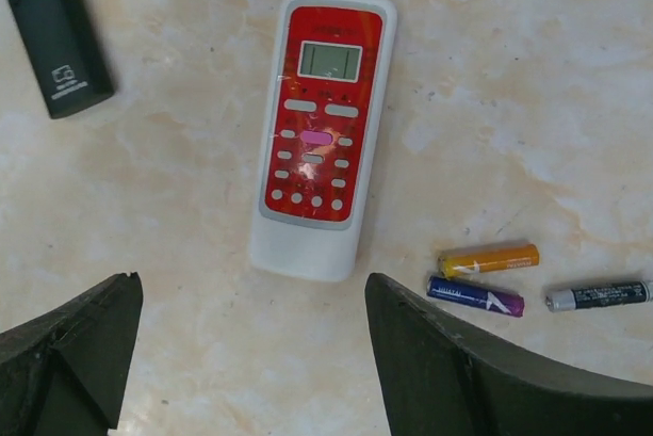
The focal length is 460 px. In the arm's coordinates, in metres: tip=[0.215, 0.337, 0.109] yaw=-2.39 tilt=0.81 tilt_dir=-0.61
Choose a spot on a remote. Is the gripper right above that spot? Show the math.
Remote: at (49, 19)
Spot straight below the gripper: (286, 248)
Gap right in the image ≈ -0.125 m
Gap up in the image ≈ 0.115 m
Image right, in the arm's axes = (cos(yaw), sin(yaw)) = (cos(-2.39), sin(-2.39)) = (-0.731, -0.683)
Image up, in the arm's axes = (-sin(yaw), cos(yaw)) = (0.683, -0.731)
Move = gap right * image right + gap up * image up = -0.125 * (-0.731, -0.683) + 0.115 * (0.683, -0.731) = (0.170, 0.001) m
Target = tip + move = (0.215, 0.337) + (0.170, 0.001) = (0.385, 0.338) m
Distance to move = sqrt(0.170^2 + 0.001^2) = 0.170 m
Lined up (within 0.02 m)? 0.170 >= 0.02, so no
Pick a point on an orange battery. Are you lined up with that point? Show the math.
Orange battery: at (466, 263)
Spot straight below the gripper: (286, 248)
Gap right in the image ≈ 0.085 m
Gap up in the image ≈ -0.004 m
Image right, in the arm's axes = (cos(yaw), sin(yaw)) = (cos(-2.39), sin(-2.39)) = (-0.731, -0.683)
Image up, in the arm's axes = (-sin(yaw), cos(yaw)) = (0.683, -0.731)
Move = gap right * image right + gap up * image up = 0.085 * (-0.731, -0.683) + (-0.004) * (0.683, -0.731) = (-0.065, -0.055) m
Target = tip + move = (0.215, 0.337) + (-0.065, -0.055) = (0.150, 0.282) m
Distance to move = sqrt((-0.065)^2 + (-0.055)^2) = 0.085 m
Lined up (within 0.02 m)? 0.085 >= 0.02, so no
